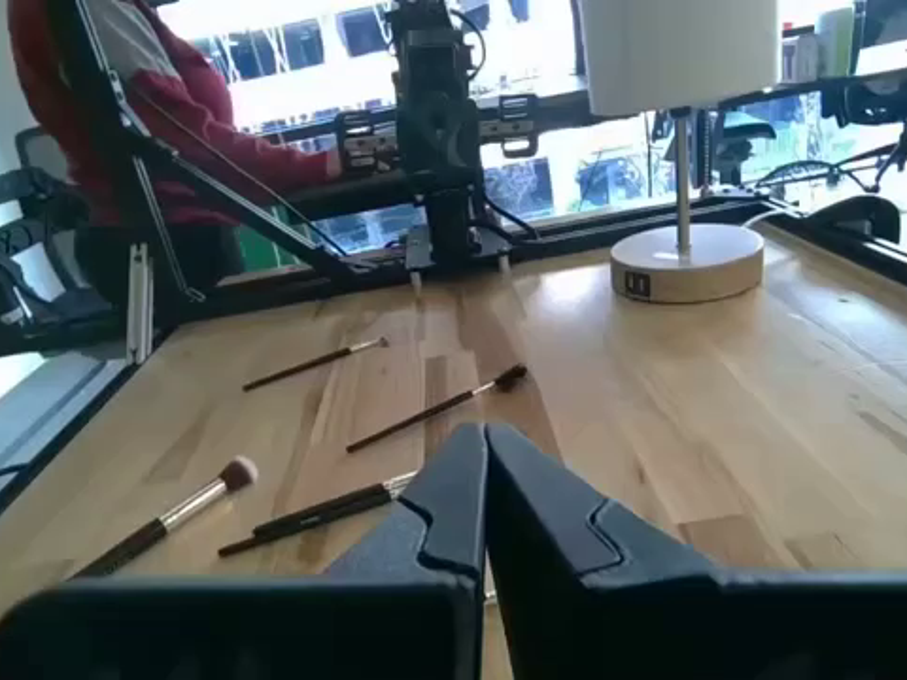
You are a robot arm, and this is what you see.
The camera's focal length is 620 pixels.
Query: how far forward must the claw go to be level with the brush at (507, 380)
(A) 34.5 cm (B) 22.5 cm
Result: (A) 34.5 cm
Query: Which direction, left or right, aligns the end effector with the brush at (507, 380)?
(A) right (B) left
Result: (A) right
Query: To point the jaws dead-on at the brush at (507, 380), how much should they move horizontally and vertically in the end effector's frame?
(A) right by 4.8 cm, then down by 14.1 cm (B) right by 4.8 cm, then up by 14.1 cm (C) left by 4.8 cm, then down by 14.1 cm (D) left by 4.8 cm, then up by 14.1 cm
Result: (A) right by 4.8 cm, then down by 14.1 cm
